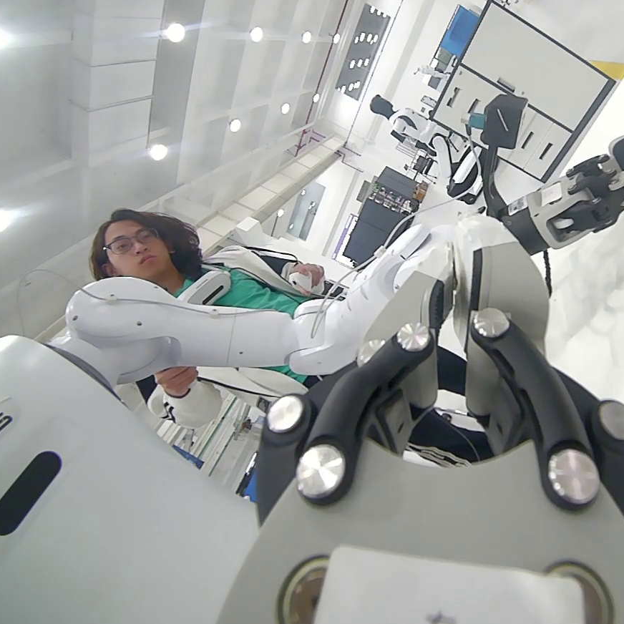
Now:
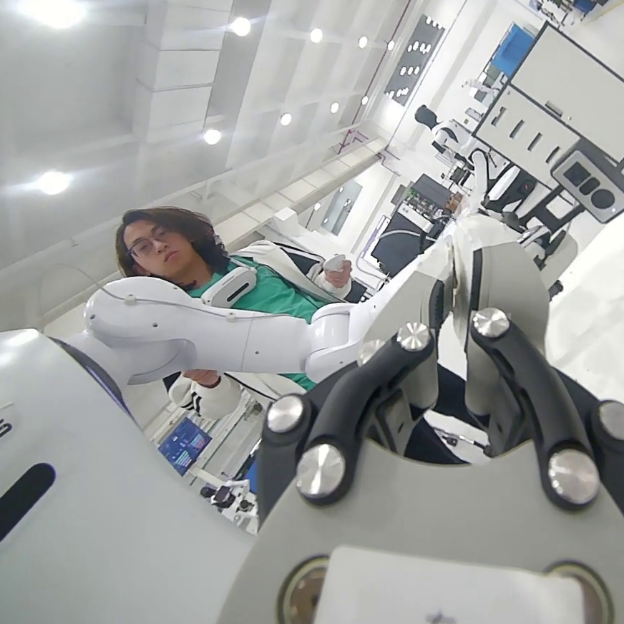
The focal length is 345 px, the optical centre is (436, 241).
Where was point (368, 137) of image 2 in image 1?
[324, 135]
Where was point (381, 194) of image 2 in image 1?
[346, 192]
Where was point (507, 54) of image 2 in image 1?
[454, 36]
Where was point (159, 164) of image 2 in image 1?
[107, 187]
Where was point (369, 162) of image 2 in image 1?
[329, 161]
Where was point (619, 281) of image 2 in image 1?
hidden
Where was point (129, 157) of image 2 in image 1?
[73, 183]
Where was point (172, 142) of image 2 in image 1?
[117, 162]
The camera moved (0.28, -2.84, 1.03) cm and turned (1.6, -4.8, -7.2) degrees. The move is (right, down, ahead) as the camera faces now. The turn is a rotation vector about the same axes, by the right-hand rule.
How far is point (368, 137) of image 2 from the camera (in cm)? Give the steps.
In image 1: (324, 135)
Lens distortion: small
With the camera's turn undone = (324, 135) rotated by (-1.6, 4.8, 7.2) degrees = (369, 137)
Parallax in x = 369 - 368 = 1 px, too small to triangulate
Estimated depth ≈ 629.6 cm
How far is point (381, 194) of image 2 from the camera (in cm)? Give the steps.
In image 1: (346, 192)
Lens distortion: small
With the camera's turn undone = (346, 192) rotated by (-1.6, 4.8, 7.2) degrees = (383, 194)
Parallax in x = 383 - 381 = 2 px, too small to triangulate
Estimated depth ≈ 573.3 cm
